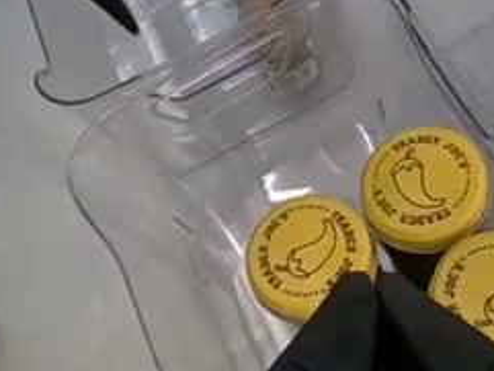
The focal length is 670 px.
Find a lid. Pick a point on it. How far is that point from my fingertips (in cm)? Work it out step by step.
Where the fingertips would meet: pixel (380, 299), depth ≈ 10.9 cm
Lid: pixel (423, 173), depth ≈ 26.0 cm
Ahead = object depth - fingertip depth = 26.0 - 10.9 = 15.1 cm
Right of the fingertips ≈ 3.1 cm
Down from the fingertips ≈ -2.3 cm
Distance = sqrt(ahead^2 + right^2 + down^2) = sqrt(15.1^2 + 3.1^2 + (-2.3)^2) = 15.6 cm
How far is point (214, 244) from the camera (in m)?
0.391
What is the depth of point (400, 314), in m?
0.087
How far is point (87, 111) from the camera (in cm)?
45.6
